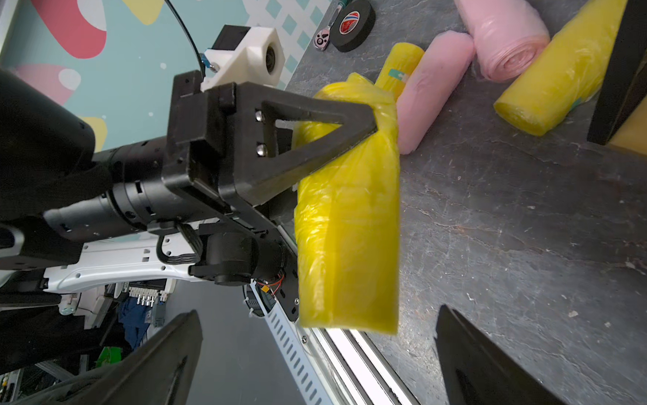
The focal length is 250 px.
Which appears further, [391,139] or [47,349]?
[47,349]

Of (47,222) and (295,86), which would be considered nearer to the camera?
(47,222)

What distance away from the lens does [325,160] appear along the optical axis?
130 mm

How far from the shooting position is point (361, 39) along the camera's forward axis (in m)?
0.44

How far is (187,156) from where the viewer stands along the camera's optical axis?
11.0 centimetres

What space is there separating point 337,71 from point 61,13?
443mm

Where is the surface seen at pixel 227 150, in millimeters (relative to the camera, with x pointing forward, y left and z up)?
(127, 51, 25)

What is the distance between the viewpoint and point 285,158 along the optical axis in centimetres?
12.5

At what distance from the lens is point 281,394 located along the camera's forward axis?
1.264ft

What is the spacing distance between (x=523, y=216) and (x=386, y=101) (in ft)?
0.68

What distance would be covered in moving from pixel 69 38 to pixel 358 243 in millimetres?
551

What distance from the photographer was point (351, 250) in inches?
4.49

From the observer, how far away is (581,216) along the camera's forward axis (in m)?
0.23

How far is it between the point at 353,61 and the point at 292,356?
0.48m

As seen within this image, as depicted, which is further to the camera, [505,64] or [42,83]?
[42,83]

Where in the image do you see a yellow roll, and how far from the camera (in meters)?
[348, 226], 0.117 meters

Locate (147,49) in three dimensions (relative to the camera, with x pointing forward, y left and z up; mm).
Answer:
(425, 320, 259)

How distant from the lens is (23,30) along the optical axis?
33.5 cm
